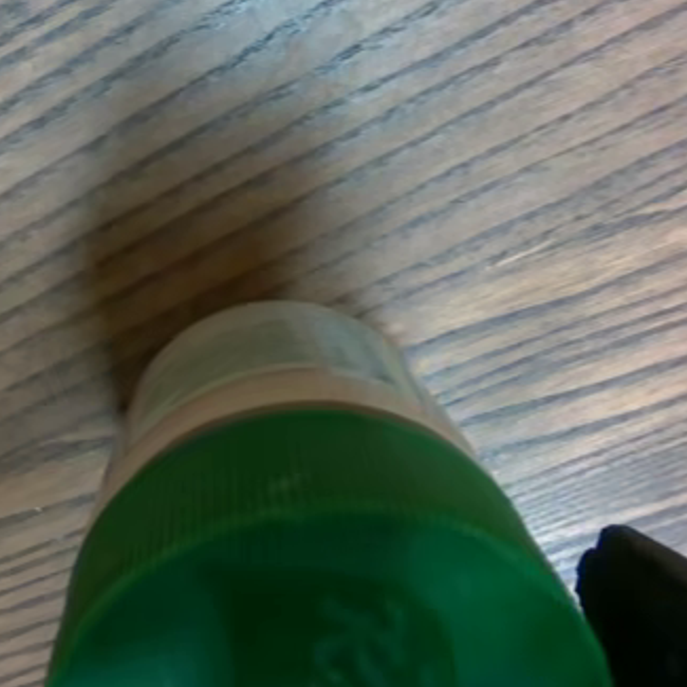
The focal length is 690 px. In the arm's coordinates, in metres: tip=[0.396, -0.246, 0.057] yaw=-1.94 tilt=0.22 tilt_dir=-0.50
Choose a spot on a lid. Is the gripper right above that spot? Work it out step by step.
Lid: at (311, 546)
Going straight down, the gripper lands at: (238, 400)
Offset right in the picture ≈ 0.007 m
Offset up in the picture ≈ 0.016 m (as if seen from straight overhead; perspective puts the point's pixel below the landing spot)
Picture right, in the arm's axes = (cos(yaw), sin(yaw)) = (cos(-1.94), sin(-1.94)) = (-0.361, -0.933)
Picture up, in the arm's axes = (-sin(yaw), cos(yaw)) = (0.933, -0.361)
Move = offset right × picture right + offset up × picture up = 0.007 × (-0.361, -0.933) + 0.016 × (0.933, -0.361) = (0.012, -0.012) m
Target = tip + move = (0.396, -0.246) + (0.012, -0.012) = (0.408, -0.258) m
Distance to move = √(0.012² + (-0.012)²) = 0.017 m
Lined up (within 0.02 m)? 0.017 < 0.02, so yes
